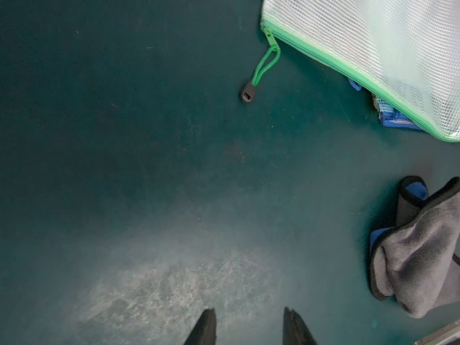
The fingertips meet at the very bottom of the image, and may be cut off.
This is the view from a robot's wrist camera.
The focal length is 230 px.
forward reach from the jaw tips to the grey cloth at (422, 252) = 0.162 m.
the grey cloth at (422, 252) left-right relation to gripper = Right.
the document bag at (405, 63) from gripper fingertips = 0.313 m.
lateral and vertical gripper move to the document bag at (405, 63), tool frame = 0.176 m to the right; 0.101 m up.
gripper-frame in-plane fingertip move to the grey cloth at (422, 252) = 0.212 m to the right; 0.096 m down.
